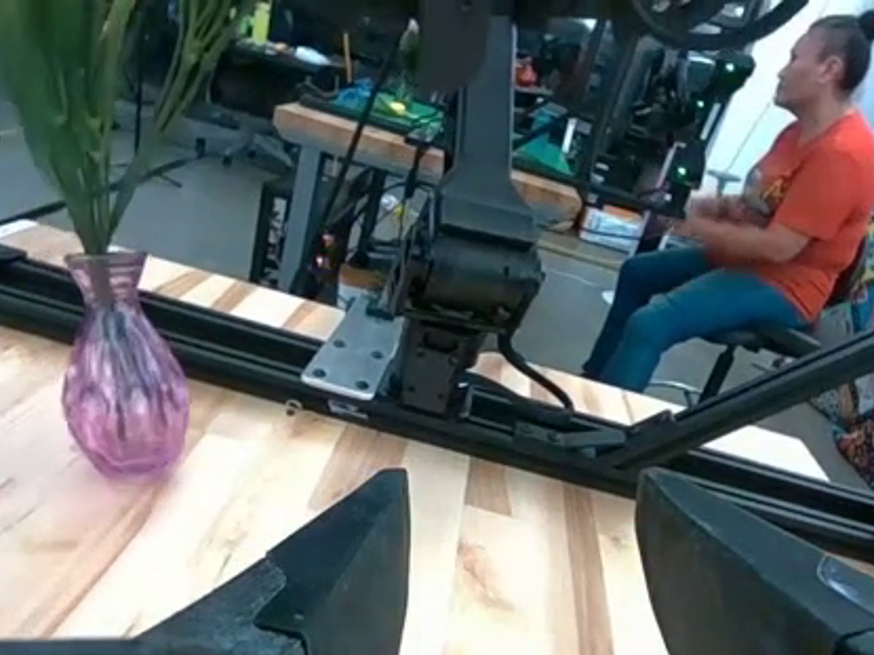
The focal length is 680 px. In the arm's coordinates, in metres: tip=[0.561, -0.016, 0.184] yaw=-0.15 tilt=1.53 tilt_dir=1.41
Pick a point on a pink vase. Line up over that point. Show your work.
Pink vase: pixel (125, 388)
Spot straight below the gripper: below the picture
Offset right in the picture ≈ -0.148 m
Offset up in the picture ≈ 0.202 m
Picture right, in the arm's axes = (cos(yaw), sin(yaw)) = (cos(-0.15), sin(-0.15)) = (0.989, -0.149)
Picture up, in the arm's axes = (-sin(yaw), cos(yaw)) = (0.149, 0.989)
Move = offset right × picture right + offset up × picture up = -0.148 × (0.989, -0.149) + 0.202 × (0.149, 0.989) = (-0.116, 0.222) m
Goal = tip + move = (0.561, -0.016) + (-0.116, 0.222) = (0.445, 0.206) m
Distance to move = √((-0.116)² + 0.222²) = 0.250 m
Lined up before moving (within 0.02 m)? 0.250 ≥ 0.02, so no
